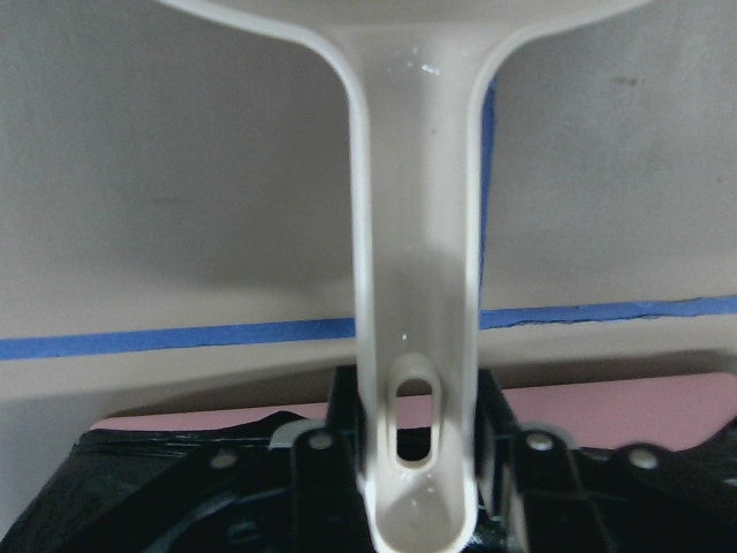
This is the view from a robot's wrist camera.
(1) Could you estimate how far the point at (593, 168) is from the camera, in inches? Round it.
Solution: ~8in
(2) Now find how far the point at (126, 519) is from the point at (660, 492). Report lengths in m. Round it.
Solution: ~0.09m
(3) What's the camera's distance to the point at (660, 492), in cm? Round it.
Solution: ~9cm
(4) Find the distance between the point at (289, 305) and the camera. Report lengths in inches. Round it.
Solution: ~8in
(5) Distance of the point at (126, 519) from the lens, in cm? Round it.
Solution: ~9cm
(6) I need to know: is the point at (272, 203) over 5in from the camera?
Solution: yes
